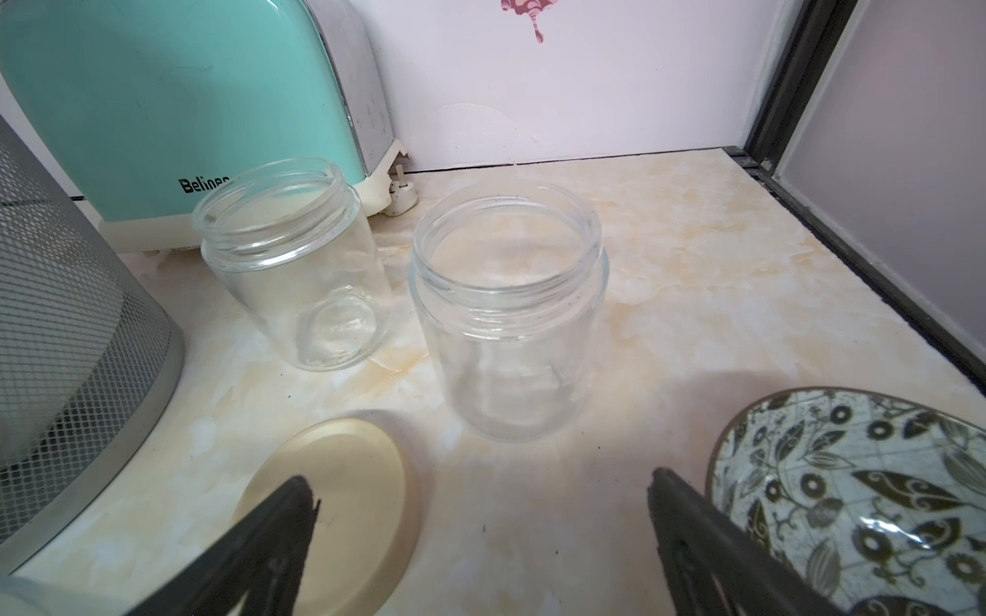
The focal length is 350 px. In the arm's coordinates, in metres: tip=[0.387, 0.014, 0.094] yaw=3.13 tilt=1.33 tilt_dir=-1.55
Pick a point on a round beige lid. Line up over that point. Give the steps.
Round beige lid: pixel (344, 454)
Spot straight below the gripper: (500, 578)
Error right in the picture ≈ -0.077 m
Error up in the picture ≈ 0.044 m
Picture right, in the arm's axes = (cos(yaw), sin(yaw)) = (cos(3.13), sin(3.13)) = (-1.000, 0.012)
Picture up, in the arm's axes = (-sin(yaw), cos(yaw)) = (-0.012, -1.000)
Move = error right × picture right + error up × picture up = -0.077 × (-1.000, 0.012) + 0.044 × (-0.012, -1.000) = (0.076, -0.045) m
New position = tip + move = (0.387, 0.014) + (0.076, -0.045) = (0.463, -0.031) m
Length of the move = √(0.076² + (-0.045)²) = 0.088 m
Already lined up (within 0.02 m)? 0.088 ≥ 0.02, so no
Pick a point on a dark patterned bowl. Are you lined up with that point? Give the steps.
Dark patterned bowl: pixel (847, 476)
Spot straight below the gripper: (500, 578)
Error right in the picture ≈ 0.140 m
Error up in the picture ≈ 0.023 m
Picture right, in the arm's axes = (cos(yaw), sin(yaw)) = (cos(3.13), sin(3.13)) = (-1.000, 0.012)
Picture up, in the arm's axes = (-sin(yaw), cos(yaw)) = (-0.012, -1.000)
Move = error right × picture right + error up × picture up = 0.140 × (-1.000, 0.012) + 0.023 × (-0.012, -1.000) = (-0.140, -0.021) m
New position = tip + move = (0.387, 0.014) + (-0.140, -0.021) = (0.247, -0.007) m
Length of the move = √((-0.140)² + (-0.021)²) = 0.142 m
Lined up (within 0.02 m)? 0.142 ≥ 0.02, so no
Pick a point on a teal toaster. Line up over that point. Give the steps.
Teal toaster: pixel (169, 95)
Spot straight below the gripper: (500, 578)
Error right in the picture ≈ -0.237 m
Error up in the picture ≈ 0.251 m
Picture right, in the arm's axes = (cos(yaw), sin(yaw)) = (cos(3.13), sin(3.13)) = (-1.000, 0.012)
Picture up, in the arm's axes = (-sin(yaw), cos(yaw)) = (-0.012, -1.000)
Move = error right × picture right + error up × picture up = -0.237 × (-1.000, 0.012) + 0.251 × (-0.012, -1.000) = (0.234, -0.254) m
New position = tip + move = (0.387, 0.014) + (0.234, -0.254) = (0.621, -0.240) m
Length of the move = √(0.234² + (-0.254)²) = 0.345 m
Already lined up (within 0.02 m)? 0.345 ≥ 0.02, so no
